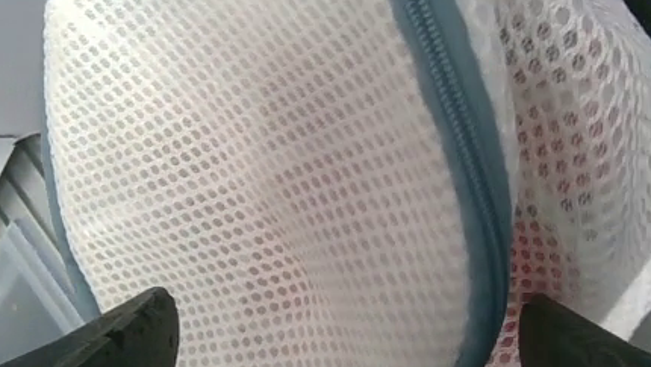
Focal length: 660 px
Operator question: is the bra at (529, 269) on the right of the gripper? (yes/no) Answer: Yes.
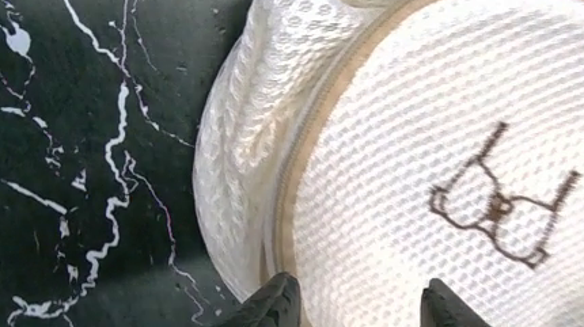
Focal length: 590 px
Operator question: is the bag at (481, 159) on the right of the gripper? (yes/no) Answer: Yes.
